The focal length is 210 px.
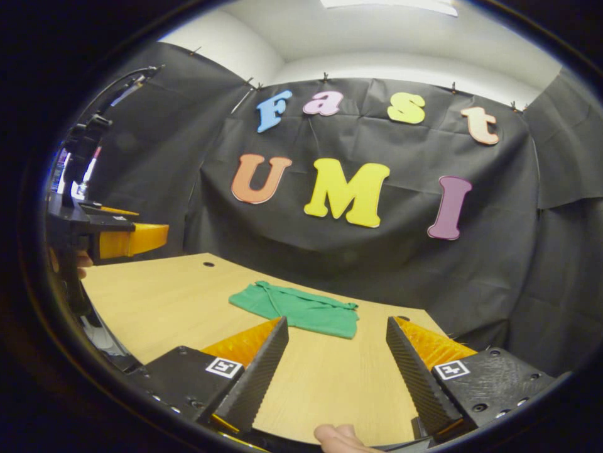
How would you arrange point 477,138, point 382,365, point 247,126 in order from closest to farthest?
point 382,365 → point 477,138 → point 247,126

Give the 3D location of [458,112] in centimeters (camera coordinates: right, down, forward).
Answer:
(76.8, -70.2, 63.9)

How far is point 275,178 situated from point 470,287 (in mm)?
1085

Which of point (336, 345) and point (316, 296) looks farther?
point (316, 296)

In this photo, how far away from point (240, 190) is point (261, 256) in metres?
0.409

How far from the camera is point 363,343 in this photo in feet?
1.459

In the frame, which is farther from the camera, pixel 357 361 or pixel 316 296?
pixel 316 296

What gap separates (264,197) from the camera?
1001 millimetres

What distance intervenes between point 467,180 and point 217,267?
119.7 cm

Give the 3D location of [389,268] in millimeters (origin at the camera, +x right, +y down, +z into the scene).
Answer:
(367, 206, 778)

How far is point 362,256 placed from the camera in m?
0.815

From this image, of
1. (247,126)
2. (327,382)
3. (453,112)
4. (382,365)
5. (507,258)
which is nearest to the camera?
(327,382)

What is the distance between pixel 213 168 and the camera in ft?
3.638

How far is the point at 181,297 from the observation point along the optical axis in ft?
1.679

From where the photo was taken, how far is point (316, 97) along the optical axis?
1.007 metres

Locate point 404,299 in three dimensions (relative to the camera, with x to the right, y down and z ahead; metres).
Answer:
(0.439, 0.364, 0.742)

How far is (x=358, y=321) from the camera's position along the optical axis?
1.896 ft

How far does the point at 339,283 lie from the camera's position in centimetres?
85.9

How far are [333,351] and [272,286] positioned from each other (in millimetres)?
410

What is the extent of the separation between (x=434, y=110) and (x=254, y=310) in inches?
50.21

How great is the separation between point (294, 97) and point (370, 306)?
1418 mm

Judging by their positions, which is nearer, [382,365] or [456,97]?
[382,365]

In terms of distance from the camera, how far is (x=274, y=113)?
3.653 feet
